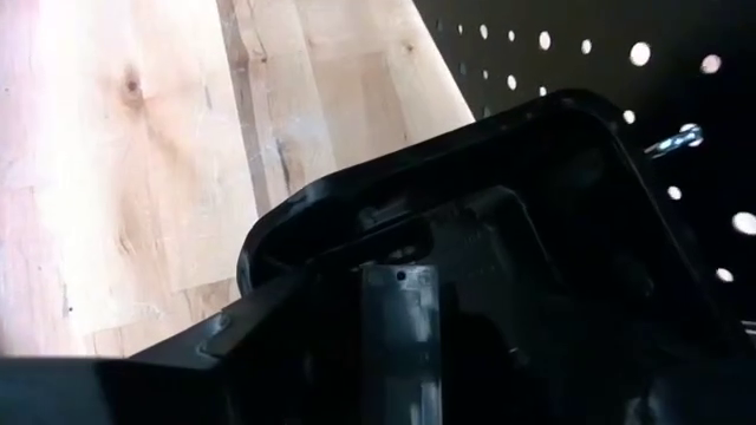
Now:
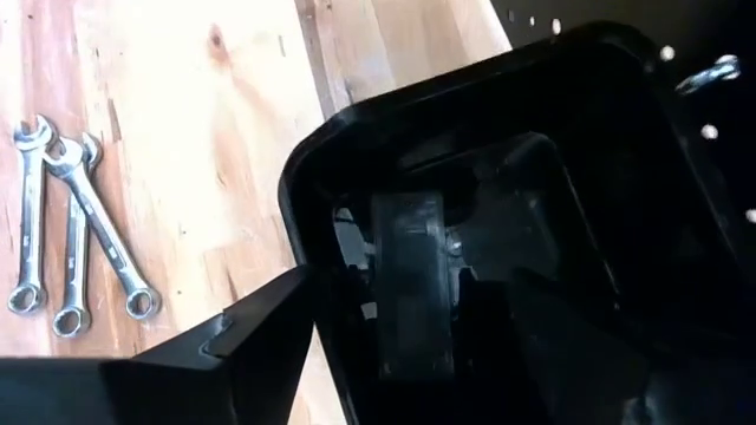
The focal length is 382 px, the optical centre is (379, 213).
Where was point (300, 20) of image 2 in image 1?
[231, 72]
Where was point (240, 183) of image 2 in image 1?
[147, 250]
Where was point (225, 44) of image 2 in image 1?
[141, 90]
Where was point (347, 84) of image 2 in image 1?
[280, 143]
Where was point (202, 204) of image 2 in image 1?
[97, 275]
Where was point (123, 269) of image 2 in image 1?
out of view
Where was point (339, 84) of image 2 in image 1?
[270, 143]
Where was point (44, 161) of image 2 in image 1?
out of view
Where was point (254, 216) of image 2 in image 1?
[162, 290]
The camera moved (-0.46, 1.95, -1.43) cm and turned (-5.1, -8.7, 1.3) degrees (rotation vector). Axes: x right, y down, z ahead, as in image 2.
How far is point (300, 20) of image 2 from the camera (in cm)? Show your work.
In image 1: (231, 72)
Lens distortion: small
Corrected for the turn = (231, 72) rotated by (5.1, 8.7, -1.3) degrees = (287, 42)
Parallax in y = 42 − 20 = 22 px
Pixels from centre = 42 − 213 = -171 px
Depth = (focal length × move down − pixels from centre × move ahead) / parallax = (382 × 1.95 − (-171) × (-1.43)) / 22 = (744.9 − 244.53) / 22 = 500.37 / 22 = 22.7 cm
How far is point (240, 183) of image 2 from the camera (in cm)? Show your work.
In image 1: (147, 250)
Lens distortion: small
Corrected for the turn = (147, 250) rotated by (5.1, 8.7, -1.3) degrees = (222, 219)
Parallax in y = 219 − 183 = 36 px
Pixels from centre = 219 − 213 = 6 px
Depth = (focal length × move down − pixels from centre × move ahead) / parallax = (382 × 1.95 − 6 × (-1.43)) / 36 = (744.9 − (-8.58)) / 36 = 753.48 / 36 = 20.9 cm
